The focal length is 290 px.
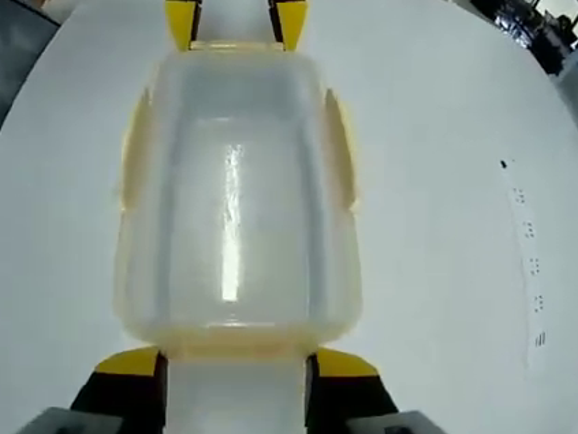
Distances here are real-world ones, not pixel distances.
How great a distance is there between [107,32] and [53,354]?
366 millimetres

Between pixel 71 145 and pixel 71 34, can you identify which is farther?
pixel 71 34

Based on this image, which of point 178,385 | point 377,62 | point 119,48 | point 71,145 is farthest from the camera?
point 377,62

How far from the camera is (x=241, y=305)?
168 millimetres

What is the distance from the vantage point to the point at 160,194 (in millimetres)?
182

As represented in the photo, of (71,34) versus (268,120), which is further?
(71,34)

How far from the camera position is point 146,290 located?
15.8 cm

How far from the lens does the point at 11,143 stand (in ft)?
0.592

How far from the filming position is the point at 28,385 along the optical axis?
0.119 metres

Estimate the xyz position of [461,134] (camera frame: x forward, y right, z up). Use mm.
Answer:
(282, 205, 91)

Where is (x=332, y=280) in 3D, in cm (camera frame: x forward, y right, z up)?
(18.5, 3.0, -4.1)

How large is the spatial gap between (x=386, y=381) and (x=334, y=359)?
118 millimetres

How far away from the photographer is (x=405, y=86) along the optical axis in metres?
0.290

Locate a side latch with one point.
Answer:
(340, 149)

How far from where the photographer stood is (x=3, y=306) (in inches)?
5.27

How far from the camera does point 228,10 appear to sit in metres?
0.293

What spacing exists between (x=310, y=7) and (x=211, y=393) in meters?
0.448

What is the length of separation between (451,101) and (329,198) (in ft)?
0.796
